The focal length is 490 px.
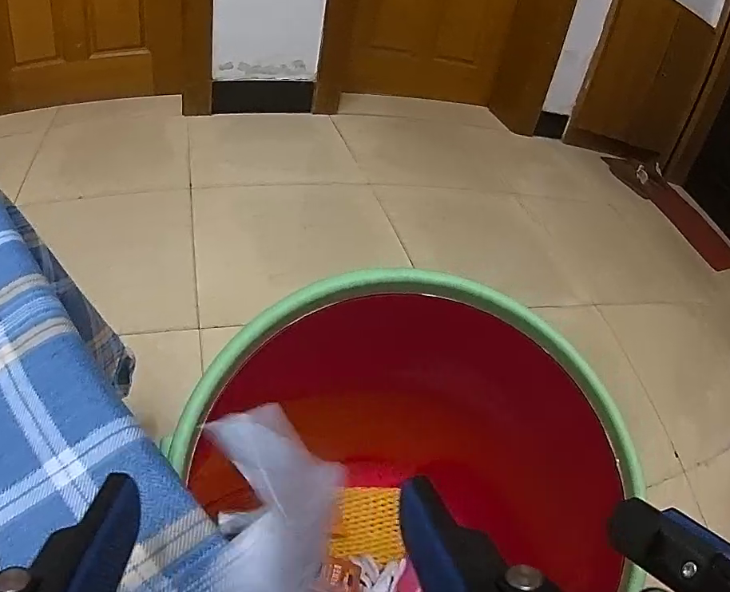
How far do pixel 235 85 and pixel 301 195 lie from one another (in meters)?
0.565

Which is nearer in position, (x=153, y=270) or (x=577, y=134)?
(x=153, y=270)

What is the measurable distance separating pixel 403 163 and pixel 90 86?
1.171 meters

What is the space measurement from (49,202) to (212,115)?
26.48 inches

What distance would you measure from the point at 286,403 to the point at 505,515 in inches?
7.63

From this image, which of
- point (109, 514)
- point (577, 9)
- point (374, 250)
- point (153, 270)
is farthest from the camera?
point (577, 9)

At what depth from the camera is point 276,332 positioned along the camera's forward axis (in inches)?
10.20

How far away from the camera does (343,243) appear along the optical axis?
1.185 metres

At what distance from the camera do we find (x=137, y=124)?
1453 mm

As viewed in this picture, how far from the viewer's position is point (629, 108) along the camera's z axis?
2021 millimetres

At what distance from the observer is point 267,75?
1.552m

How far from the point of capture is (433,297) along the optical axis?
285 mm

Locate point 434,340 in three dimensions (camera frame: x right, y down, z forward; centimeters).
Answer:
(4.4, 2.7, 30.9)

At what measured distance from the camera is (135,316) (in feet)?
2.953

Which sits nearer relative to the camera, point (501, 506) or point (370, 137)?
point (501, 506)

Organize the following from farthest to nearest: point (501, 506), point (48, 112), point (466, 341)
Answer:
point (48, 112) > point (501, 506) > point (466, 341)

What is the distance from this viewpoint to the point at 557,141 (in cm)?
209.4

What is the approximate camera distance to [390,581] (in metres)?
0.363

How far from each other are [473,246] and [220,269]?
2.171 feet

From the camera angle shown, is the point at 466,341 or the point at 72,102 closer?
the point at 466,341

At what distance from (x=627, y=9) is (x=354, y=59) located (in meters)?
1.235

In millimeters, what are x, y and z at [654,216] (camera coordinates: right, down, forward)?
(1255, -369, 1833)

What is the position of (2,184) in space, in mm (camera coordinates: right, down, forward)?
(-1035, -368, 1132)
